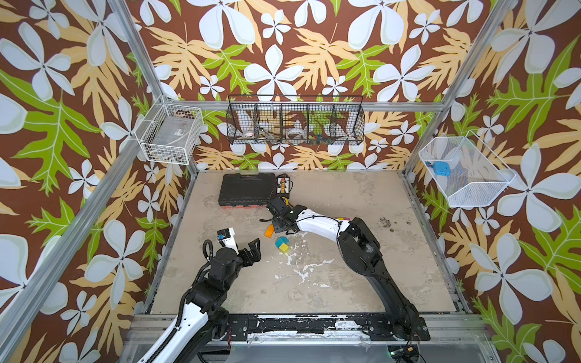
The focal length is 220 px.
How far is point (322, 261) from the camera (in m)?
0.91
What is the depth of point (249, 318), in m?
0.78
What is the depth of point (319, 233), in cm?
67.7
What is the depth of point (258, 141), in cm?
93.7
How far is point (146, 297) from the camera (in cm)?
86.0
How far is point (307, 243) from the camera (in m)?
0.96
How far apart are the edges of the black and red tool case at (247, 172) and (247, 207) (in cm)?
21.4
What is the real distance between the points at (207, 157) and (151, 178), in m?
0.36
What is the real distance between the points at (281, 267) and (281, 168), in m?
0.57
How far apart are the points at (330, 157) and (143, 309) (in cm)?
106.3
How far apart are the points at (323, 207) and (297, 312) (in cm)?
47.5
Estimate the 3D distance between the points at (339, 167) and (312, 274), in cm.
63.0
